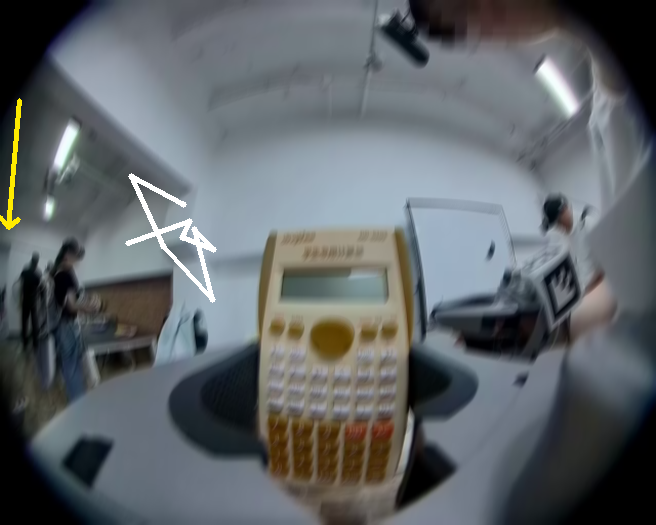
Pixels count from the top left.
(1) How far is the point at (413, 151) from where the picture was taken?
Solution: 1.3 meters
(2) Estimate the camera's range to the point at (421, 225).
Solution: 1.0 meters
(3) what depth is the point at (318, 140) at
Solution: 1.3 meters
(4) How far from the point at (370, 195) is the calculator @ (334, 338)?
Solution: 1.3 meters
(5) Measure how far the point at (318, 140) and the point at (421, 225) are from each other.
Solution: 1.3 meters
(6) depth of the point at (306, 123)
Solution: 1.4 meters
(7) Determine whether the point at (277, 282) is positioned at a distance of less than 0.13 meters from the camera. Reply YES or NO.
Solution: YES
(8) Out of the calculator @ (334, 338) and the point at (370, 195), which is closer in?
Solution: The calculator @ (334, 338)
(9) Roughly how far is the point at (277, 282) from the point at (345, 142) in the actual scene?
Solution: 1.8 meters
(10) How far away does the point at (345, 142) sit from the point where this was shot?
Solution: 1.3 meters
